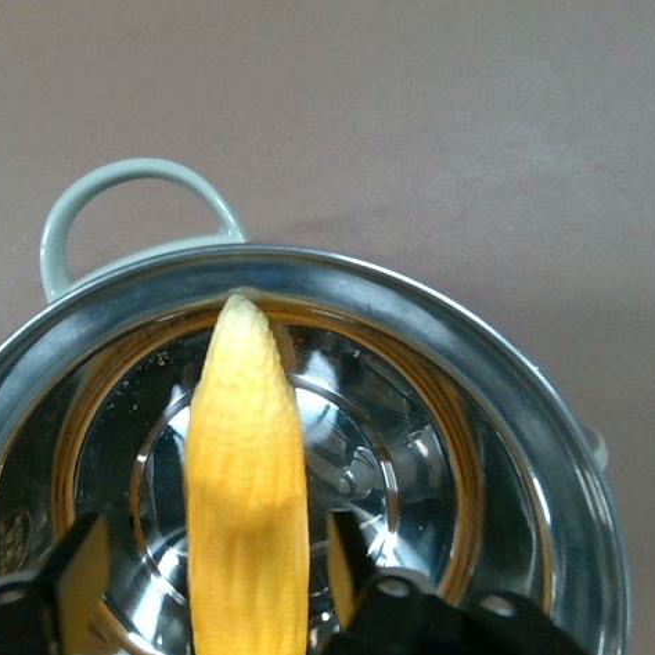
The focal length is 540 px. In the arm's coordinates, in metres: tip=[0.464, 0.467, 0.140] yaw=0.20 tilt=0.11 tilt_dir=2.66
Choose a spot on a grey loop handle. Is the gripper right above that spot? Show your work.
Grey loop handle: at (133, 208)
Where the gripper would land: (222, 518)
Gap right in the picture ≈ -0.064 m
Gap up in the picture ≈ 0.123 m
Picture right, in the arm's axes = (cos(yaw), sin(yaw)) = (cos(0.20), sin(0.20)) = (0.980, 0.199)
Picture up, in the arm's axes = (-sin(yaw), cos(yaw)) = (-0.199, 0.980)
Move = gap right × picture right + gap up × picture up = -0.064 × (0.980, 0.199) + 0.123 × (-0.199, 0.980) = (-0.087, 0.108) m
New position = tip + move = (0.464, 0.467) + (-0.087, 0.108) = (0.377, 0.575) m
Distance to move = √((-0.087)² + 0.108²) = 0.139 m
Lined up (within 0.02 m)? 0.139 ≥ 0.02, so no
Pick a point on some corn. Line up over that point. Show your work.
Corn: at (248, 456)
Where the gripper would land: (222, 518)
Gap right in the picture ≈ 0.008 m
Gap up in the picture ≈ 0.021 m
Picture right, in the arm's axes = (cos(yaw), sin(yaw)) = (cos(0.20), sin(0.20)) = (0.980, 0.199)
Picture up, in the arm's axes = (-sin(yaw), cos(yaw)) = (-0.199, 0.980)
Move = gap right × picture right + gap up × picture up = 0.008 × (0.980, 0.199) + 0.021 × (-0.199, 0.980) = (0.004, 0.022) m
New position = tip + move = (0.464, 0.467) + (0.004, 0.022) = (0.468, 0.489) m
Distance to move = √(0.004² + 0.022²) = 0.022 m
Lined up before moving (within 0.02 m)? 0.022 ≥ 0.02, so no
